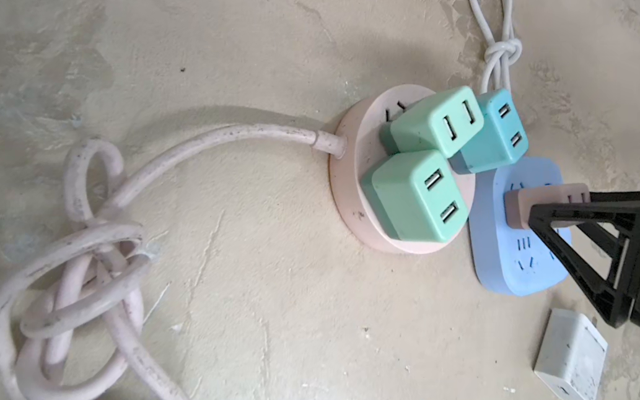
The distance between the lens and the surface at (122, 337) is 18 cm.
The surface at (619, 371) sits 41 cm from the camera.
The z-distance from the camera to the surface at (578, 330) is 33 cm.
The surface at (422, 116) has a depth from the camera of 21 cm.
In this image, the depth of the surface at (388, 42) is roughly 28 cm.
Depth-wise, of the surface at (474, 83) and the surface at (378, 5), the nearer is the surface at (378, 5).
